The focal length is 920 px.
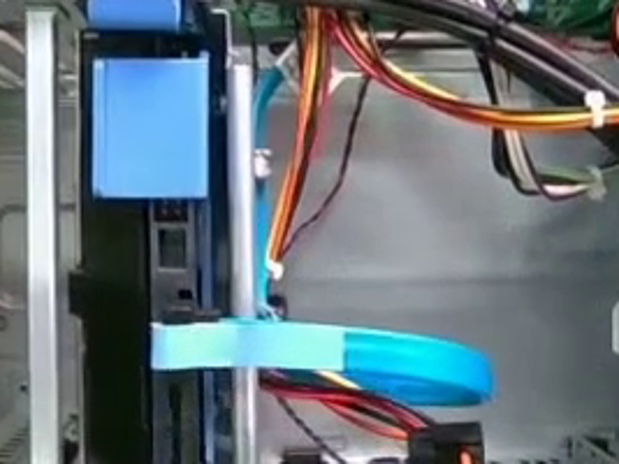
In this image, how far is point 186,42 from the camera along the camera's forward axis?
178 millimetres

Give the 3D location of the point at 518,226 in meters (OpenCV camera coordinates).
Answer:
(0.076, -0.002, 0.336)

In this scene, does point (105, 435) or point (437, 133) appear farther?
point (437, 133)

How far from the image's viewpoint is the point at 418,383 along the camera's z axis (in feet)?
0.57

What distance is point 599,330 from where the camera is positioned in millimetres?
339

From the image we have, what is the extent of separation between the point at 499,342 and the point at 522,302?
0.054ft

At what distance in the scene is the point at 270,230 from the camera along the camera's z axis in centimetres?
25.5

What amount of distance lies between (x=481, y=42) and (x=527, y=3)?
0.07 meters

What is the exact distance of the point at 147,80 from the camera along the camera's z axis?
0.553 ft

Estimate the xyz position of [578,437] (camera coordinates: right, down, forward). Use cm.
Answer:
(9.5, 7.2, 33.0)

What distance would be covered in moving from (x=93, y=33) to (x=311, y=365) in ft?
0.24

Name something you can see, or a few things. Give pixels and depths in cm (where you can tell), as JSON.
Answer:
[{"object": "light blue cable", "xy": [353, 356]}, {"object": "disk", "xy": [114, 395], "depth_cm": 17.4}]

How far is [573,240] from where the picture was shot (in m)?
0.34

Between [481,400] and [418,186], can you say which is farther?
[418,186]

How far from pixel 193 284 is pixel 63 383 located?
0.03 m

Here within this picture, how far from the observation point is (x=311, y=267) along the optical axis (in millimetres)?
327

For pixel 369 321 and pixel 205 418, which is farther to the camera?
pixel 369 321

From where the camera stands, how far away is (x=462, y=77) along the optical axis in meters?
0.33
